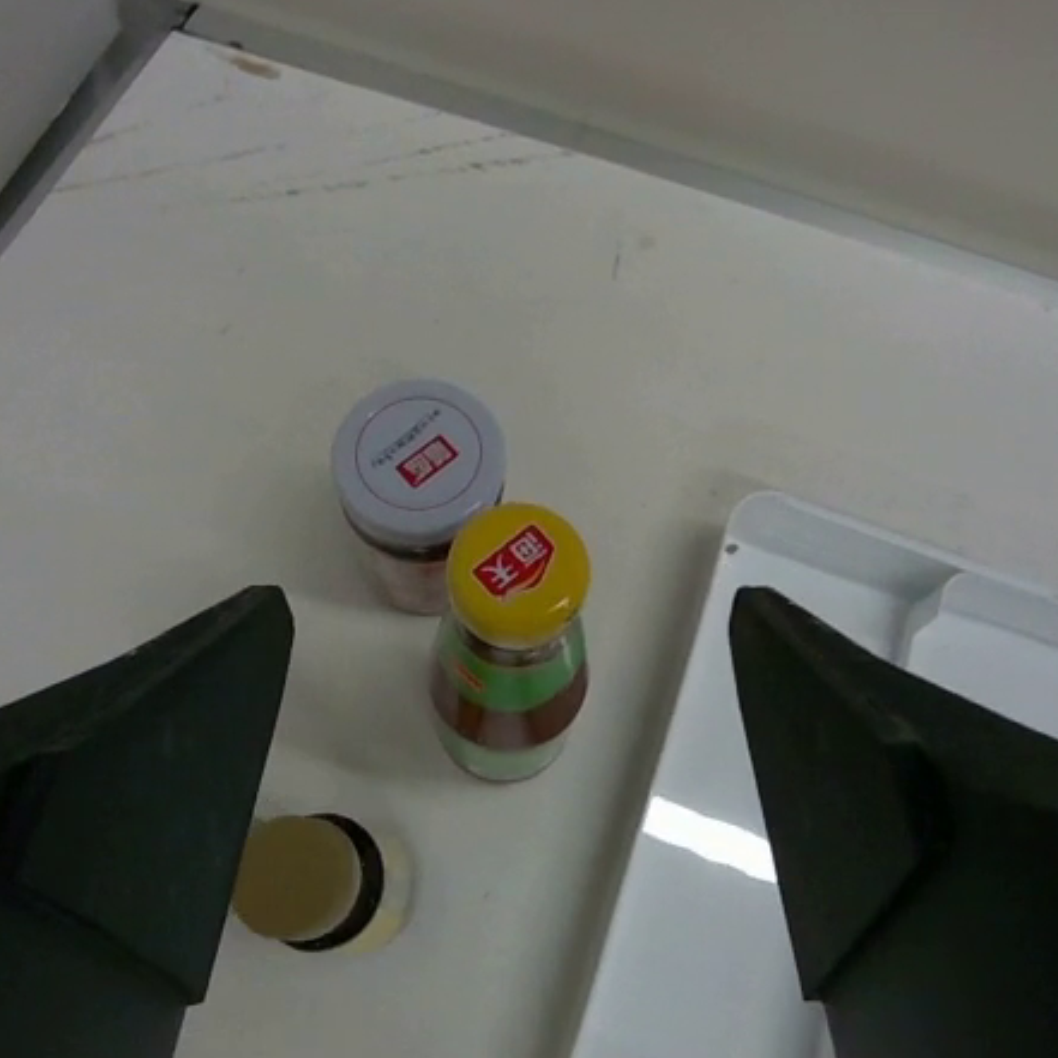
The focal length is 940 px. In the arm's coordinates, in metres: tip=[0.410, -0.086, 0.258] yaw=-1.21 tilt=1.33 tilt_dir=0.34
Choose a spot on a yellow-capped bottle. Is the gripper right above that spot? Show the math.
Yellow-capped bottle: pixel (509, 670)
Going straight down, the gripper lands at: (472, 813)
Error right in the picture ≈ 0.006 m
Error up in the picture ≈ 0.015 m
Picture right, in the arm's axes = (cos(yaw), sin(yaw)) = (cos(-1.21), sin(-1.21)) = (0.353, -0.936)
Picture up, in the arm's axes = (-sin(yaw), cos(yaw)) = (0.936, 0.353)
Move = error right × picture right + error up × picture up = 0.006 × (0.353, -0.936) + 0.015 × (0.936, 0.353) = (0.016, 0.000) m
Target = tip + move = (0.410, -0.086) + (0.016, 0.000) = (0.426, -0.086) m
Distance to move = √(0.016² + 0.000²) = 0.016 m
Lined up (within 0.02 m)? 0.016 < 0.02, so yes
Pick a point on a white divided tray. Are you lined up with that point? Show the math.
White divided tray: pixel (694, 989)
Going straight down, the gripper lands at: (472, 813)
Error right in the picture ≈ 0.085 m
Error up in the picture ≈ -0.063 m
Picture right, in the arm's axes = (cos(yaw), sin(yaw)) = (cos(-1.21), sin(-1.21)) = (0.353, -0.936)
Picture up, in the arm's axes = (-sin(yaw), cos(yaw)) = (0.936, 0.353)
Move = error right × picture right + error up × picture up = 0.085 × (0.353, -0.936) + (-0.063) × (0.936, 0.353) = (-0.029, -0.102) m
Target = tip + move = (0.410, -0.086) + (-0.029, -0.102) = (0.381, -0.188) m
Distance to move = √((-0.029)² + (-0.102)²) = 0.106 m
Lined up (within 0.02 m)? 0.106 ≥ 0.02, so no
